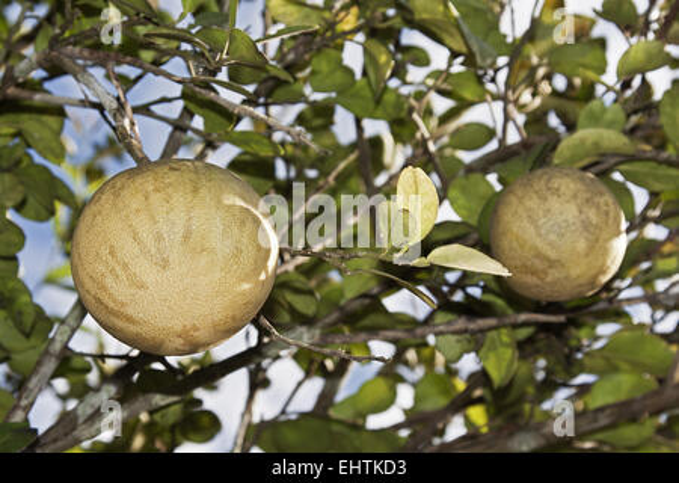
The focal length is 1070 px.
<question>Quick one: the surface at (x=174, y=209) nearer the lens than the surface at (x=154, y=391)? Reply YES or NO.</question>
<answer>YES</answer>
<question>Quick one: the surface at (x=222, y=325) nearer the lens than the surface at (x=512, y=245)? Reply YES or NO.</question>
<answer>YES</answer>
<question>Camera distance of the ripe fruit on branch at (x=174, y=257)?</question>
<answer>Approx. 42.3 cm</answer>
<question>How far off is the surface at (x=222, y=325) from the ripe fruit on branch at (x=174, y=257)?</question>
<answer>Approx. 3.6 cm</answer>
